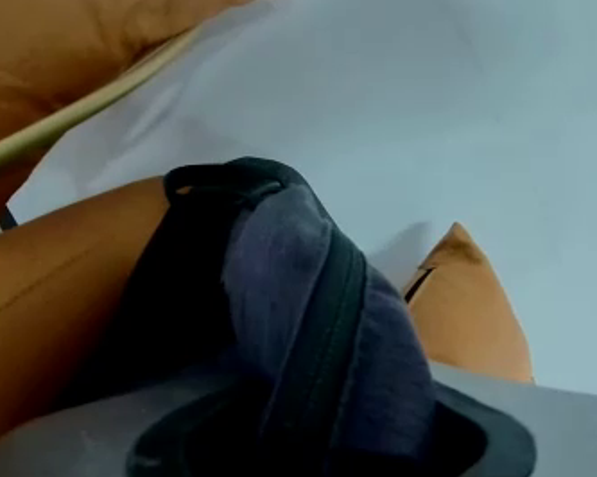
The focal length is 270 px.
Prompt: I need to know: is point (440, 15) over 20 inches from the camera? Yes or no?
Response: No

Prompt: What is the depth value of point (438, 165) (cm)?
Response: 33.2 centimetres

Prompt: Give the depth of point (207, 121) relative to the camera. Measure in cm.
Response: 33.8 centimetres

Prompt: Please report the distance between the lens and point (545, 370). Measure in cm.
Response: 48.3 centimetres

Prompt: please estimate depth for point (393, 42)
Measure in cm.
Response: 27.6 centimetres

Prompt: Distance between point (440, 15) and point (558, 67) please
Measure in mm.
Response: 208 millimetres

